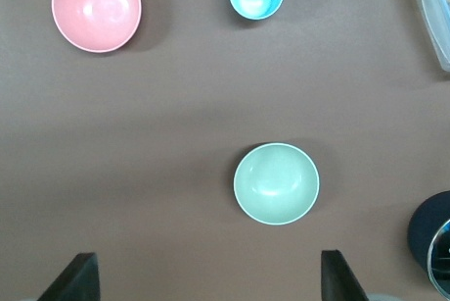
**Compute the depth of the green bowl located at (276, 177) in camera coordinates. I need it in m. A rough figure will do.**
Estimated at 0.64 m.

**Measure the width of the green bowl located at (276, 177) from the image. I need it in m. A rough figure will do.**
Something like 0.14 m.

